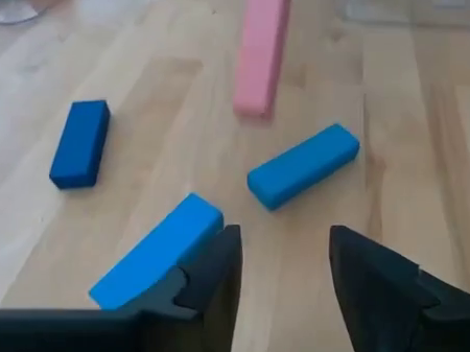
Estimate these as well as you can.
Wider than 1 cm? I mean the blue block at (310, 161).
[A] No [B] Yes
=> B
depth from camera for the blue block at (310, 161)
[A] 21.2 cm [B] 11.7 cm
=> A
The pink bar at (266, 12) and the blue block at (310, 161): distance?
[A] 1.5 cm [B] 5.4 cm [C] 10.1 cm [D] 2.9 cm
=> C
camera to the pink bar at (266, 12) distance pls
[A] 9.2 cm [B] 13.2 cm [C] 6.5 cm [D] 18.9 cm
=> B
